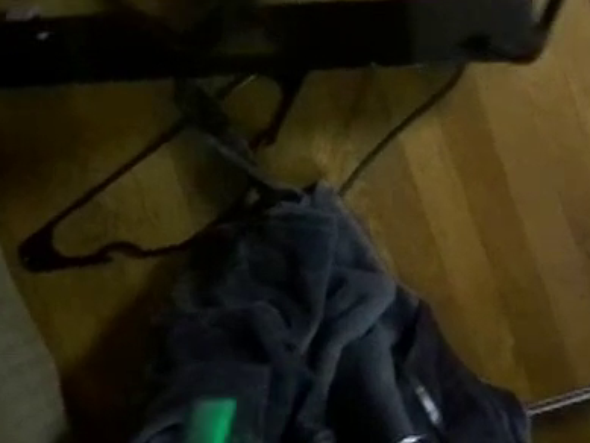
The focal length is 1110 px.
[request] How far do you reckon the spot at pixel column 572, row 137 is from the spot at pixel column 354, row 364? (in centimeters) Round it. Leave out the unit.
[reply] 39
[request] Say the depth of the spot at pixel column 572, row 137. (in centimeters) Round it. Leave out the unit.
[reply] 131
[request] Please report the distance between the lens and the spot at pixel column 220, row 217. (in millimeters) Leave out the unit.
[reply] 1316
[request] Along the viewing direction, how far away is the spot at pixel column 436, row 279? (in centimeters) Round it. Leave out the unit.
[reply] 132
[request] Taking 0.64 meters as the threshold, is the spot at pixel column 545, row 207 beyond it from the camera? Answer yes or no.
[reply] Yes
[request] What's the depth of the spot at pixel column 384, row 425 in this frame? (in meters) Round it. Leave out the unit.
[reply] 1.09
